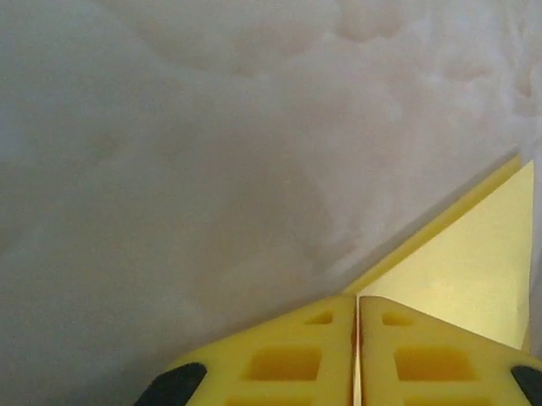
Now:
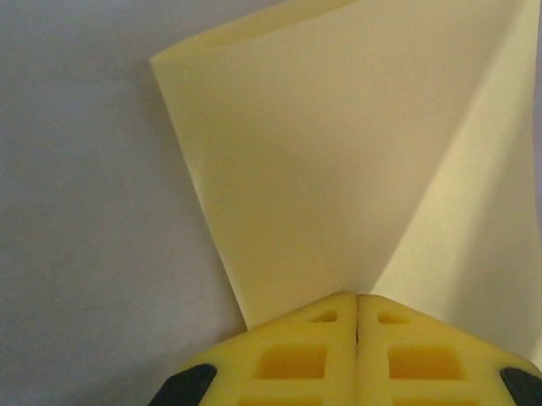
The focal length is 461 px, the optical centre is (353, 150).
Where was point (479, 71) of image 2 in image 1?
[497, 256]
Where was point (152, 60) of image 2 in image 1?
hidden
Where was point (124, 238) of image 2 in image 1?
out of view
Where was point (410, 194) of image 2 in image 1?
hidden
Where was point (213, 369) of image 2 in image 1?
on the gripper
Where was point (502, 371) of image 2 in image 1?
on the gripper
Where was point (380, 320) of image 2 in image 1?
on the gripper
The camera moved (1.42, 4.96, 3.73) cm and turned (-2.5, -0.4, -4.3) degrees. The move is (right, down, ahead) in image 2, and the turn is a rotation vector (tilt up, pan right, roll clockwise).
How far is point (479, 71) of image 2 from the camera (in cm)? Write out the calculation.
Same point in image 1: (497, 256)
Lens distortion: small
Without the rotation = (497, 256) rotated by (2.5, 0.4, 4.3) degrees = (492, 246)
Shift in y = 246 - 71 = 175 px
Pixels from centre = 246 - 150 = 96 px
Depth = (focal length × move down - pixels from centre × move ahead) / shift = (461 × 4.96 - 96 × 3.73) / 175 = (2286.56 - 358.08) / 175 = 1928.48 / 175 = 11.0 cm
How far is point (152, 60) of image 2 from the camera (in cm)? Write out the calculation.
Same point in image 1: hidden, so can't triangulate
Depth ≈ 5.8 cm
